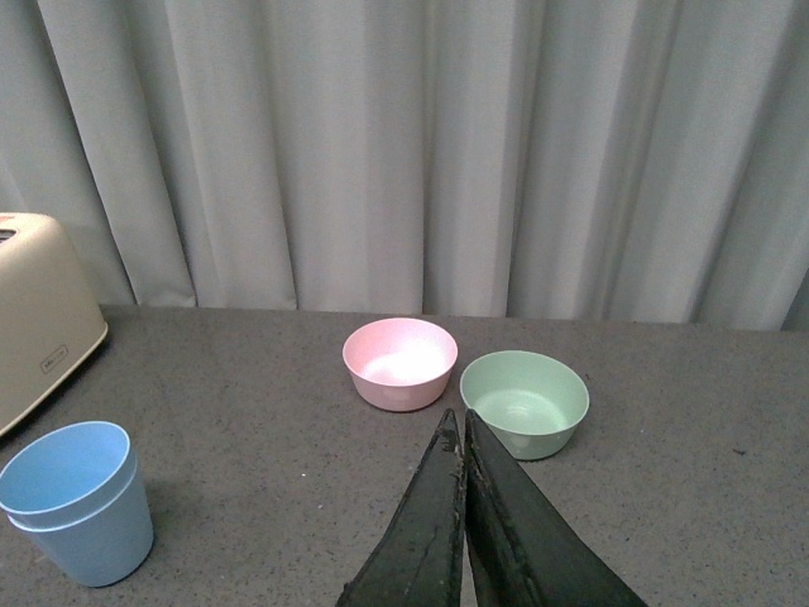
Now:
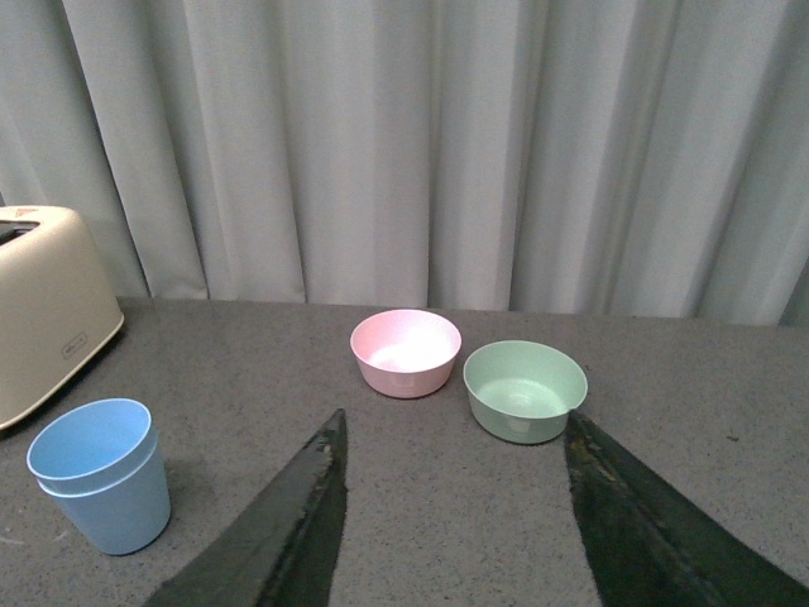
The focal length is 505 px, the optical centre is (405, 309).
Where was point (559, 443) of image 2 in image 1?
[559, 458]
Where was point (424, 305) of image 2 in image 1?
[419, 311]
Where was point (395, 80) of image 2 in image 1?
[386, 80]
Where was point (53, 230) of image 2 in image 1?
[30, 239]
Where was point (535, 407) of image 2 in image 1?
[535, 421]
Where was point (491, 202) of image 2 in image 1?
[487, 206]
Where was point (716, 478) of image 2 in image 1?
[723, 495]
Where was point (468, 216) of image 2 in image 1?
[464, 221]
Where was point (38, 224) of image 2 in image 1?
[14, 233]
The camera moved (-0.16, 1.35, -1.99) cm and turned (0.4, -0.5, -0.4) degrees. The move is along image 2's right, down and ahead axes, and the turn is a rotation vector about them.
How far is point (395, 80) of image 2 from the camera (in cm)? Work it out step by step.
In image 1: (386, 80)
Lens distortion: small
With the camera's turn undone = (386, 80) rotated by (-0.4, 0.5, 0.4) degrees = (392, 84)
Parallax in y = 84 - 80 = 4 px, too small to triangulate
Depth by eye: about 54.3 cm
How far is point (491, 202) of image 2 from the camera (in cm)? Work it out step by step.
In image 1: (487, 206)
Lens distortion: small
With the camera's turn undone = (487, 206) rotated by (-0.4, 0.5, 0.4) degrees = (492, 210)
Parallax in y = 210 - 202 = 8 px, too small to triangulate
Depth by eye: about 61.8 cm
